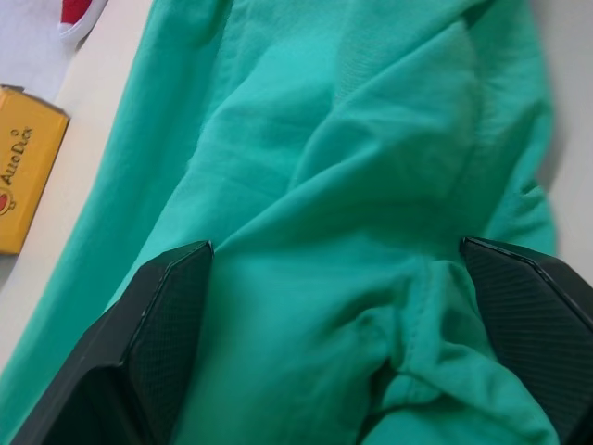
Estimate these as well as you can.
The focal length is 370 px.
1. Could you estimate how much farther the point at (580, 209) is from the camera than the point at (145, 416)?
roughly 3.2cm
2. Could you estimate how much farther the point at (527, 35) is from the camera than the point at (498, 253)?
roughly 2.2cm
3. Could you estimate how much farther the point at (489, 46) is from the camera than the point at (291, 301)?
roughly 2.1cm
